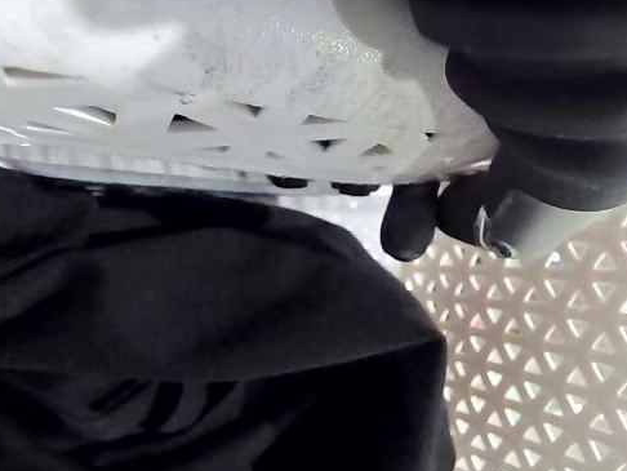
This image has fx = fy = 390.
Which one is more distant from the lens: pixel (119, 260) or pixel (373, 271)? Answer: Pixel (373, 271) is the more distant one.
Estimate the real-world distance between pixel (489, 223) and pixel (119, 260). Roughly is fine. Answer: 10 cm
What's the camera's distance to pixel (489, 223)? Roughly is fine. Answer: 10 cm or so.
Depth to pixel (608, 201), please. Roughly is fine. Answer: That's 8 cm.
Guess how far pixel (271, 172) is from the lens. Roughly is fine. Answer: 11 cm or so.
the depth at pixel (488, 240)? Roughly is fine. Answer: Pixel (488, 240) sits about 10 cm away.
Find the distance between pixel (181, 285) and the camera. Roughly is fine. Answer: Looks like 12 cm.
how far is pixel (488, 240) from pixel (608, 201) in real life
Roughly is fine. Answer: Around 3 cm.
